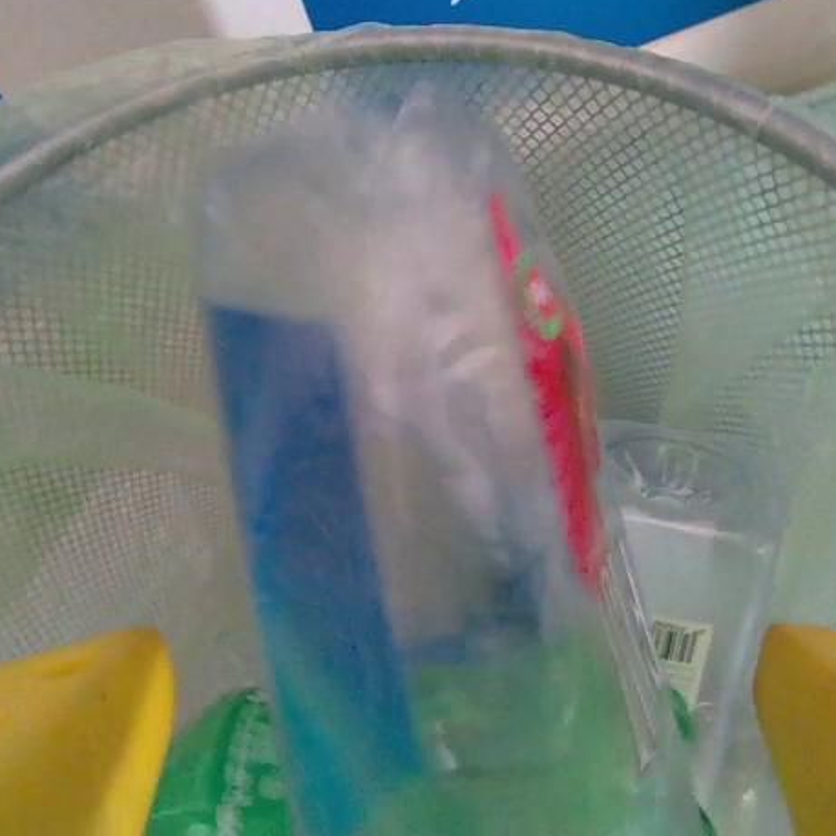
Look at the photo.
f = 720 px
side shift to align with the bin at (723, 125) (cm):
right: 5
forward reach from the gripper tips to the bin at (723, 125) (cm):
8
